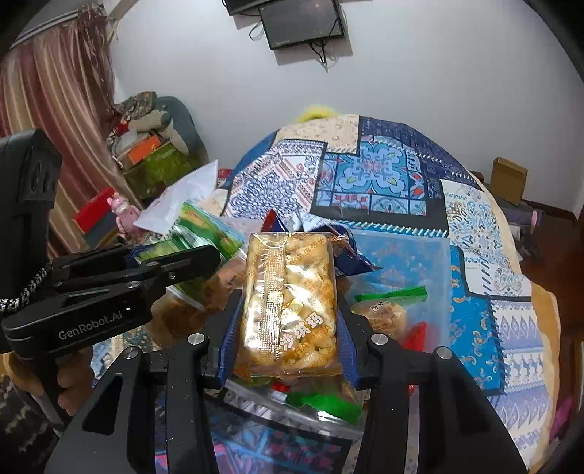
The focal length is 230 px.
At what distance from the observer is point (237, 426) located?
0.15 meters

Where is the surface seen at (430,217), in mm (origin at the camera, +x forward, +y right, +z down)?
(302, 229, -39)

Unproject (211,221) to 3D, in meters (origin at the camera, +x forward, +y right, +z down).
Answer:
(0.162, -0.056, -0.016)

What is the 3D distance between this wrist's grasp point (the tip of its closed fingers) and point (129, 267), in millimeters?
117

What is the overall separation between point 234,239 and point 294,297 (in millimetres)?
82

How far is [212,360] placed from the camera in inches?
2.71

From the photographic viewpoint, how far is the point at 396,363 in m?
0.06

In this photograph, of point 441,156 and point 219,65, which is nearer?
point 441,156

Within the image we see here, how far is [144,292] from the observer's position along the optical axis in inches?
3.20

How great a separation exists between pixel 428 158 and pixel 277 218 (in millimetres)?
389

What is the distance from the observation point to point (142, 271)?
0.10 meters

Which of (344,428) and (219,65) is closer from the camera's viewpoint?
(344,428)

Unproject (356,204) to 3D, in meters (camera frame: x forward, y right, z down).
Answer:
(0.354, 0.115, -0.061)

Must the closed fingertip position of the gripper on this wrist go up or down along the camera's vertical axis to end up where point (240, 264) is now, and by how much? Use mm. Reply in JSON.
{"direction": "up", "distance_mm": 21}

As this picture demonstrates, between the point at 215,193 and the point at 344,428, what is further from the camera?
the point at 215,193

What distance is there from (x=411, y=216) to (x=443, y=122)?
40.44 inches

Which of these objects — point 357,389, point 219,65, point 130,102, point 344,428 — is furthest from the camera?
point 130,102

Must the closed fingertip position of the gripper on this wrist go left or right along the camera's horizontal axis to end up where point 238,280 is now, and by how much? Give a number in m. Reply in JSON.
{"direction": "left", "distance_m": 0.033}

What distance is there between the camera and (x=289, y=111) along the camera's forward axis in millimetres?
1159

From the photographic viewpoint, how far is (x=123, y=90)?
129.9 cm

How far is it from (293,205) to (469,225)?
30.6cm

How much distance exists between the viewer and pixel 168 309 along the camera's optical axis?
0.471ft

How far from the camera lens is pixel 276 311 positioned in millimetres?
97

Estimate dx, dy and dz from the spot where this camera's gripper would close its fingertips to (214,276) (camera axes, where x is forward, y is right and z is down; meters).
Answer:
(0.020, -0.050, -0.012)

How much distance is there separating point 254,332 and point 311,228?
99 mm

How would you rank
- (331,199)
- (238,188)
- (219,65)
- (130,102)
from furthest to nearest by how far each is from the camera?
1. (130,102)
2. (219,65)
3. (238,188)
4. (331,199)

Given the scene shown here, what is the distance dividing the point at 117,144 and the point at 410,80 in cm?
198.6
